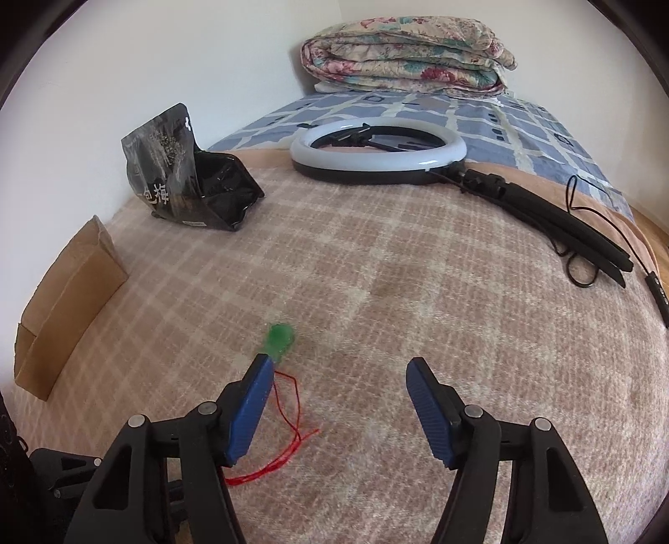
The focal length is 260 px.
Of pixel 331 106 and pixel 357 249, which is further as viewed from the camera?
pixel 331 106

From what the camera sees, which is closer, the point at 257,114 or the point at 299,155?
the point at 299,155

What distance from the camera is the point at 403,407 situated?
12.8cm

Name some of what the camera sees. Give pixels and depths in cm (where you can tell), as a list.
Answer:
- ring light (376, 150)
- folded floral quilt (405, 54)
- cord (288, 422)
- pendant (279, 339): 16.7 cm
- cardboard box (67, 310)

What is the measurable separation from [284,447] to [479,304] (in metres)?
0.155

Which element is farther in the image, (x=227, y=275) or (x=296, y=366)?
(x=227, y=275)

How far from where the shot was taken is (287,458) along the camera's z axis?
11.9 centimetres

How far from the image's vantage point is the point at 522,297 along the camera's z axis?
0.509ft

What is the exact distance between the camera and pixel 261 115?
2.318 feet

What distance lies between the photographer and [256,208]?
27.3 centimetres

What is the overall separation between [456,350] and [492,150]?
39.2 centimetres

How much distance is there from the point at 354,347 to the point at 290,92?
102.3cm

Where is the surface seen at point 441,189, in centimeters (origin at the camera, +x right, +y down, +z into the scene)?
(11.2, -10.8, 24.3)

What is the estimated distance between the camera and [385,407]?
13.0 cm

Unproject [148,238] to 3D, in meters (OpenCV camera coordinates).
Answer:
(-0.270, -0.075, 0.292)

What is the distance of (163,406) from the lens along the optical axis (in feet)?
0.472

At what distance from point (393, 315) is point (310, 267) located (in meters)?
0.077

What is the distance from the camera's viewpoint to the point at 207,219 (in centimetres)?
24.5
